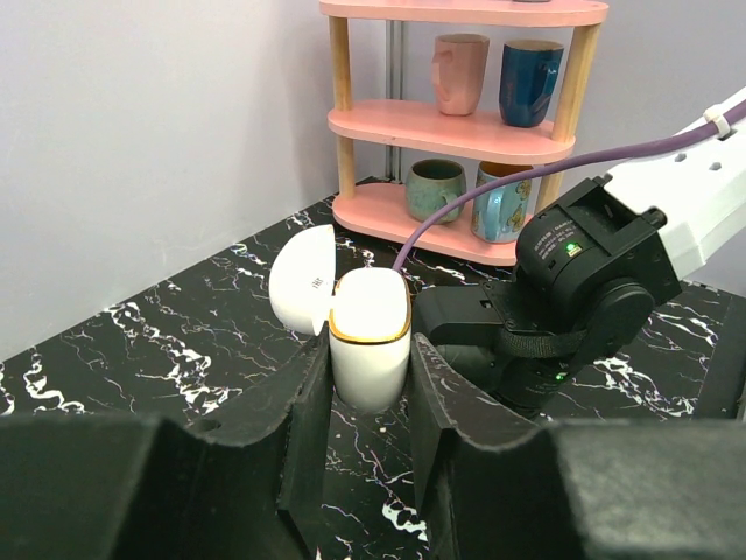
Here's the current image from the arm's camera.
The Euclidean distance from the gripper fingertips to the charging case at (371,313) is 3cm.
